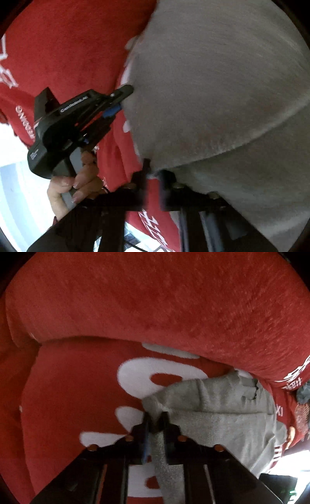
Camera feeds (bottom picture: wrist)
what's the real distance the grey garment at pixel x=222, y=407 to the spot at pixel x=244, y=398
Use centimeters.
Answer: Around 7.5 cm
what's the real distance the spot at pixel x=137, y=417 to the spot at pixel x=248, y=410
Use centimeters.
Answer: Around 23.6 cm
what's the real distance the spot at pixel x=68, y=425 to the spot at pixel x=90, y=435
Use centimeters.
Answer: Around 3.4 cm
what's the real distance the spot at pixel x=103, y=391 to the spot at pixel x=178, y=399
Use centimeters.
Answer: Around 10.0 cm
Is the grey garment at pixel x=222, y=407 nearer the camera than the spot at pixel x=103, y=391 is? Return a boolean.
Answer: False
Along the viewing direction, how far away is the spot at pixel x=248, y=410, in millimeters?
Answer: Around 199 mm
